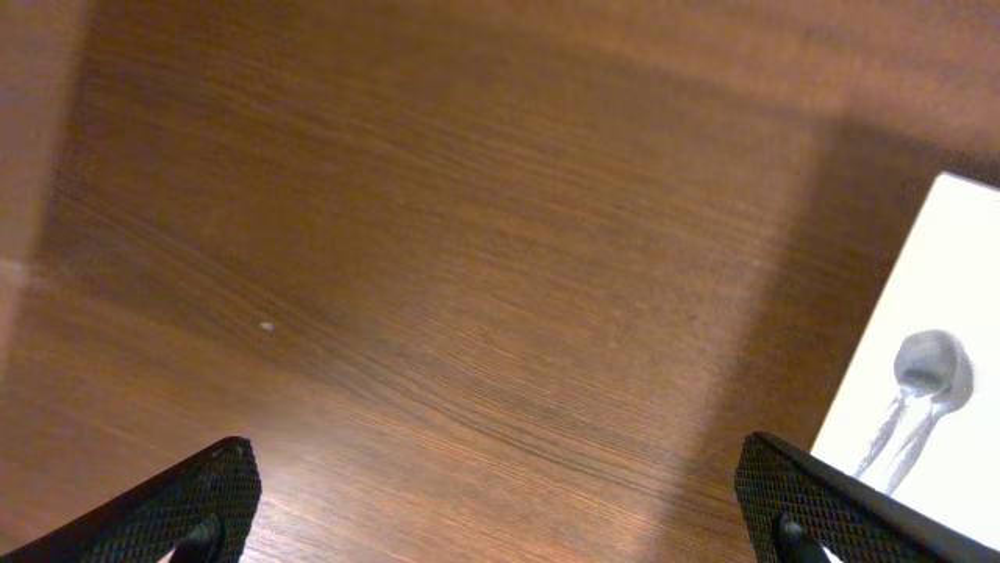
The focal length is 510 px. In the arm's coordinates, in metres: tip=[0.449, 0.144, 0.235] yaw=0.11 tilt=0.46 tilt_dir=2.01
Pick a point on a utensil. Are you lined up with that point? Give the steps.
Utensil: at (925, 376)
Where the gripper would land: (558, 328)
Error right in the image ~ 0.215 m
Error up in the image ~ -0.022 m
Image right, in the arm's axes = (cos(yaw), sin(yaw)) = (cos(0.11), sin(0.11)) = (0.994, 0.110)
Image up, in the arm's axes = (-sin(yaw), cos(yaw)) = (-0.110, 0.994)
Move = error right * image right + error up * image up = 0.215 * (0.994, 0.110) + (-0.022) * (-0.110, 0.994) = (0.216, 0.002) m
Target = tip + move = (0.449, 0.144) + (0.216, 0.002) = (0.665, 0.146) m
Length of the move = sqrt(0.216**2 + 0.002**2) = 0.216 m
Lined up (within 0.02 m)? 0.216 >= 0.02, so no
